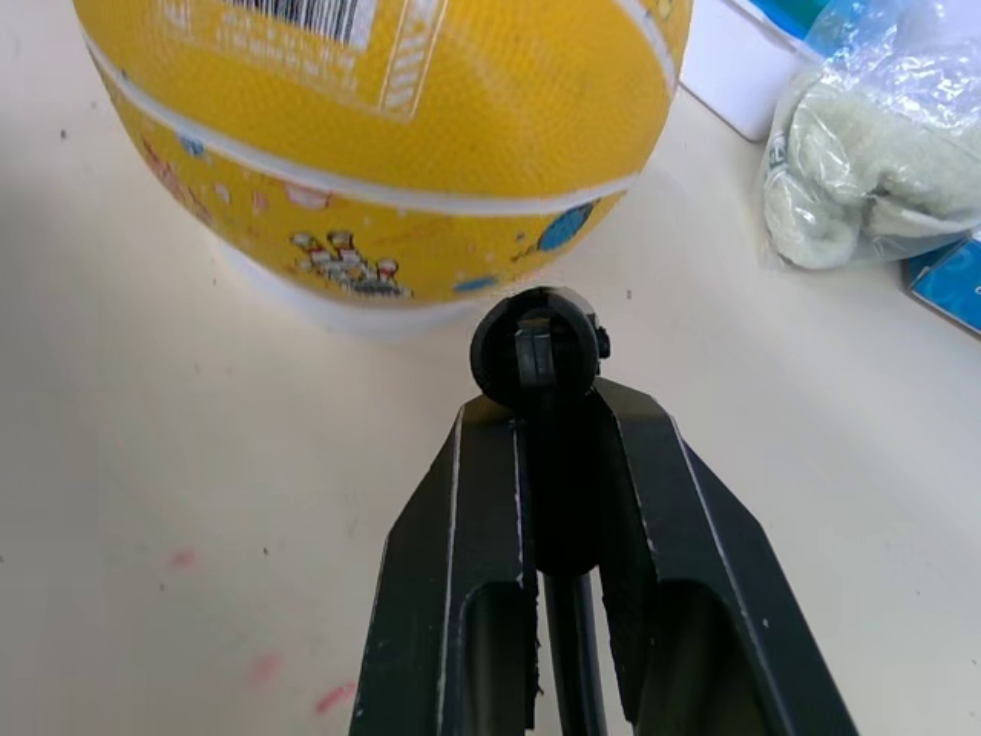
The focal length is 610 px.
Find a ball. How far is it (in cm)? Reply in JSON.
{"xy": [396, 152], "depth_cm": 11.4}
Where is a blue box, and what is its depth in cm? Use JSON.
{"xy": [941, 276], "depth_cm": 32.1}
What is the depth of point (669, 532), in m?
0.063
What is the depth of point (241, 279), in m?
0.204
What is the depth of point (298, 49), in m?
0.100
